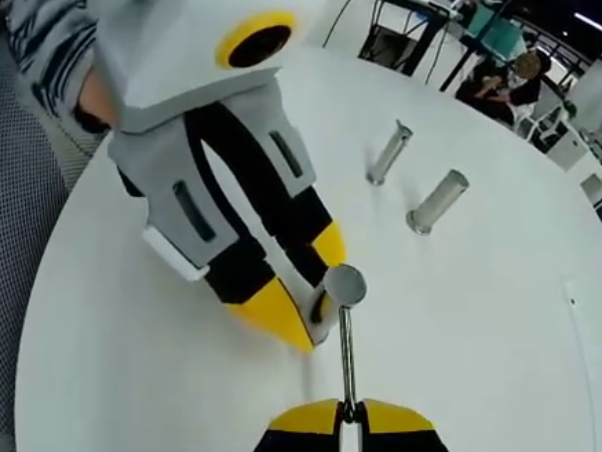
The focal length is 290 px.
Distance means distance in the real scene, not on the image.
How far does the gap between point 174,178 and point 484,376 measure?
243 mm

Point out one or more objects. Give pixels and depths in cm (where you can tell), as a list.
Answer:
- thin cotter pin (345, 356)
- upright metal pin (345, 287): 12.0 cm

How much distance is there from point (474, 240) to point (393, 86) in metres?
0.32

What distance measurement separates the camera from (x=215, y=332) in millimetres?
154

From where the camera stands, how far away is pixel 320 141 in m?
0.29

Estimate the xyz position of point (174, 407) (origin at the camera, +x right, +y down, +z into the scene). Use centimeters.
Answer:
(-7.1, 9.2, 12.3)

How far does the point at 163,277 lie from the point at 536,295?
36.5 cm

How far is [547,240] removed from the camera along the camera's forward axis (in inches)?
12.80

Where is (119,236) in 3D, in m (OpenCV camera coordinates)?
(-0.126, 0.002, 0.174)

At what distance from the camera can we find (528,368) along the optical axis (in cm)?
18.5

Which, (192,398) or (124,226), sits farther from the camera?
(124,226)

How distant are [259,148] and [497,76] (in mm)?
2508

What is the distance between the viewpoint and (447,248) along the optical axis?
242mm

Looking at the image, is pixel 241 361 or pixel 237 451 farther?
pixel 241 361

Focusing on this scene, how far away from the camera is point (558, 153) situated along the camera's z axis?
2313 mm

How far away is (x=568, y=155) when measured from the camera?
2.17 m

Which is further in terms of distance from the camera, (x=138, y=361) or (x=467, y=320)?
(x=467, y=320)

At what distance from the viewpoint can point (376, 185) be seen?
0.27m
